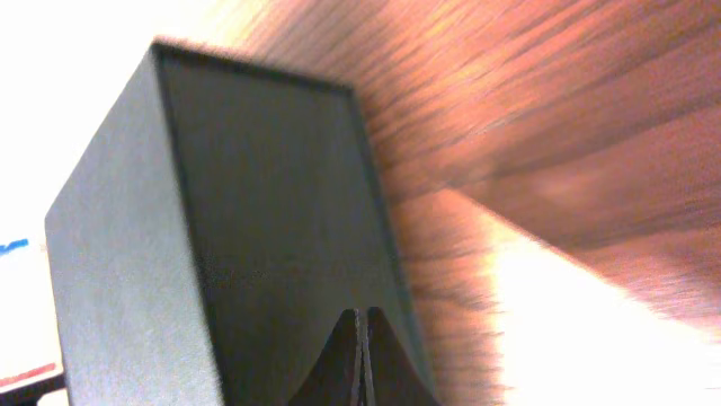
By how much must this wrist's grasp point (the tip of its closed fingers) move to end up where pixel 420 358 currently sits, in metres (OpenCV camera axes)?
(0.024, 0.025, 0.043)

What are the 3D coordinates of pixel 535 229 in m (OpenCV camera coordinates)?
(0.056, 0.009, 0.115)

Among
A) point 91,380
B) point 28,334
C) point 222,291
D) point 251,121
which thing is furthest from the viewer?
point 28,334

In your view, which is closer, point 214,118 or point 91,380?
point 214,118

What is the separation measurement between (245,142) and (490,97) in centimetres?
8.1

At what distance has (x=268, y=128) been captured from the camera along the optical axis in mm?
115

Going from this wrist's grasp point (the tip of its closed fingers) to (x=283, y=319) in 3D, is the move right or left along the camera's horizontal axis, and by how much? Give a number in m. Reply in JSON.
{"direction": "left", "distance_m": 0.020}

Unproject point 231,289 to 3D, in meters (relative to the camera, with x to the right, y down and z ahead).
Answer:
(-0.032, 0.022, 0.093)

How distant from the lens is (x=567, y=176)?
0.108 meters

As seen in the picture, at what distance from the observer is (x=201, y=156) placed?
9.8 cm

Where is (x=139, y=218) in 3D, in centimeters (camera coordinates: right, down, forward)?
(-6.6, 0.5, 11.0)

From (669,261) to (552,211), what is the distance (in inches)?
1.19

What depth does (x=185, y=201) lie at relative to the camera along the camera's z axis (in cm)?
9.2

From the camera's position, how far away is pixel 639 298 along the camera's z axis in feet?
0.322

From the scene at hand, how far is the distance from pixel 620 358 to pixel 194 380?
116 mm

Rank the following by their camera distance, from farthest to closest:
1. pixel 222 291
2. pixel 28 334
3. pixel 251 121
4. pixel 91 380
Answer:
1. pixel 28 334
2. pixel 91 380
3. pixel 251 121
4. pixel 222 291

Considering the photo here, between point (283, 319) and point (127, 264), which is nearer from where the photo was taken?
point (283, 319)

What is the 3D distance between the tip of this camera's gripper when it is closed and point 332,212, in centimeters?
4.3

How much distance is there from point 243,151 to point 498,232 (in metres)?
0.086

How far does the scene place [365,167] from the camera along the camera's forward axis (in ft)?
0.468

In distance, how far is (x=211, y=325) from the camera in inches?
3.43

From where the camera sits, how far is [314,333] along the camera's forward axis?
4.13 inches

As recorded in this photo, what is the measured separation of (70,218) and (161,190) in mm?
103

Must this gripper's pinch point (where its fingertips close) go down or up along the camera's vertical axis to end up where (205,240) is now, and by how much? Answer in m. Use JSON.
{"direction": "up", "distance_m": 0.025}

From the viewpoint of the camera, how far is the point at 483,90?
0.123m

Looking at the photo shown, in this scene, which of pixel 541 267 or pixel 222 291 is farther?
pixel 541 267

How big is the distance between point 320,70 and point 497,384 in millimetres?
150
